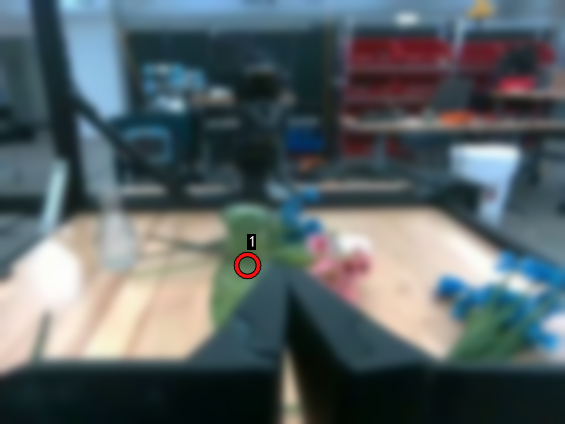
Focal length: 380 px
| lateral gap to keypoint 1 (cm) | 1.3 to the left |
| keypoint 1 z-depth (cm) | 33.4 |
